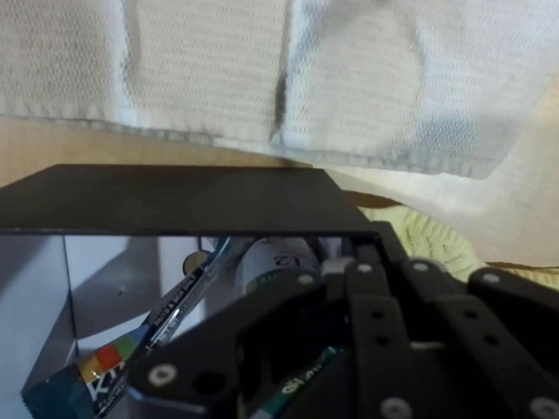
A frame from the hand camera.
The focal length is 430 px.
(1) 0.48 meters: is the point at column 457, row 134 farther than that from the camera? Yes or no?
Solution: no
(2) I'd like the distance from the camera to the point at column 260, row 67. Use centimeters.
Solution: ~23.1 centimeters
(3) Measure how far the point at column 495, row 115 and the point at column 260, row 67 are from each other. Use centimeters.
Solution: ~14.2 centimeters
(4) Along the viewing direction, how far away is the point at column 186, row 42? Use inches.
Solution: ~8.8 inches
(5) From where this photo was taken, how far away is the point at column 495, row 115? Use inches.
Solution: ~9.9 inches
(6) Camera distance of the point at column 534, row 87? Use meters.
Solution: ~0.252 meters
